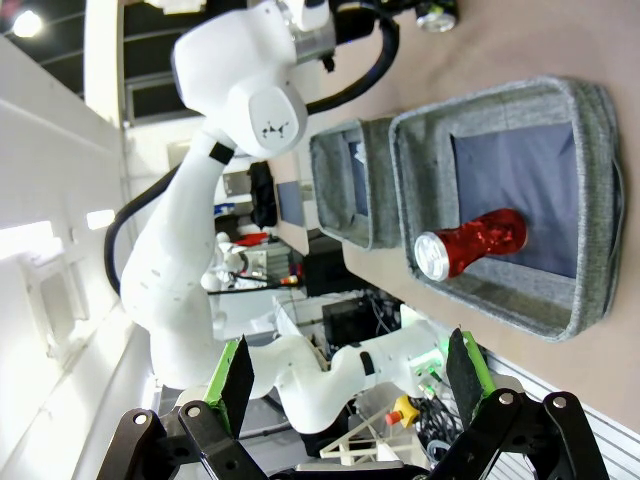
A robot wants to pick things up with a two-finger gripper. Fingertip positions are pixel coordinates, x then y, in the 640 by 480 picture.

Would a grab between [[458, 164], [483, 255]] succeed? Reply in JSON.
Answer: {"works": false, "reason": "misses"}

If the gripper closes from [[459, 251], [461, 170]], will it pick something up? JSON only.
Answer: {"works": false, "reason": "finger_hits_object"}

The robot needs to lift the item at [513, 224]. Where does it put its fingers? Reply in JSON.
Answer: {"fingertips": [[446, 217], [461, 284]]}

